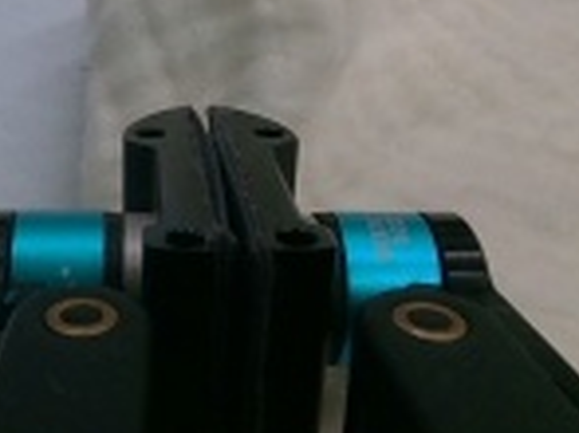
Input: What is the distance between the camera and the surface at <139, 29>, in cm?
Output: 12.5 cm.
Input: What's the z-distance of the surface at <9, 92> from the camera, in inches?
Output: 5.2 in.
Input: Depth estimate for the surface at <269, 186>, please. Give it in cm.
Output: 8.8 cm.
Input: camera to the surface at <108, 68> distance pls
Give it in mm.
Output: 124 mm.
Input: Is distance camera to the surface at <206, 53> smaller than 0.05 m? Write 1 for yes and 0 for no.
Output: 0
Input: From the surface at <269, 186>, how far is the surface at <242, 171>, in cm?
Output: 0.4 cm.
